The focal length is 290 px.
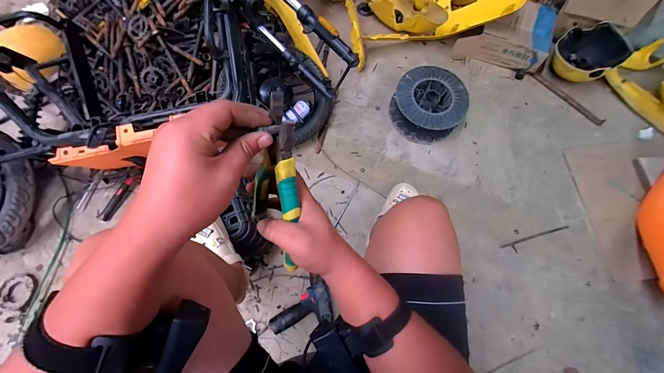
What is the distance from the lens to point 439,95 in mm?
1107

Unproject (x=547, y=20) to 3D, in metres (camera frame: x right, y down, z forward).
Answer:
(0.928, -0.714, 1.228)

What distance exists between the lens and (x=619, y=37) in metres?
1.12

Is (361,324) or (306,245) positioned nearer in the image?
(306,245)

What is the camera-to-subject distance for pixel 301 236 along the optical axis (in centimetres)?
28.6

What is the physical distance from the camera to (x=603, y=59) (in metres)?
1.16

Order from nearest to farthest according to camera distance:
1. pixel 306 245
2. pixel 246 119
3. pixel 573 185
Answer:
1. pixel 246 119
2. pixel 306 245
3. pixel 573 185

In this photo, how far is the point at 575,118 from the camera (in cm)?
121.5

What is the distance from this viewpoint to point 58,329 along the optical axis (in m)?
0.21

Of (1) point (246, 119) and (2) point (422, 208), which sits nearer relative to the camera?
(1) point (246, 119)

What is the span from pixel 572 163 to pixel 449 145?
0.57 meters

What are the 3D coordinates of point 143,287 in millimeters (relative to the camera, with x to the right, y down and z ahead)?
(-146, 78, 221)

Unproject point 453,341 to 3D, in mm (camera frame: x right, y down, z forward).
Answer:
(181, 231, 426)

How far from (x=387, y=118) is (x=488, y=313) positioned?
0.84 metres

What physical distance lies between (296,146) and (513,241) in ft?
3.02

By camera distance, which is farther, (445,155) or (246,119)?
(445,155)

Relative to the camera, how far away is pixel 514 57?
3.996 feet

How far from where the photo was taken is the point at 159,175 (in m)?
0.22

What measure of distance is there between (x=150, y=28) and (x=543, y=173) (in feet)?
5.24

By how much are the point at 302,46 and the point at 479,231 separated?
101.8cm

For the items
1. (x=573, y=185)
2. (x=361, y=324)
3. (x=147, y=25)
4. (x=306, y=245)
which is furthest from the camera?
(x=573, y=185)

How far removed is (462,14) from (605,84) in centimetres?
69.4

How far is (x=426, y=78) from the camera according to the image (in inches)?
43.65
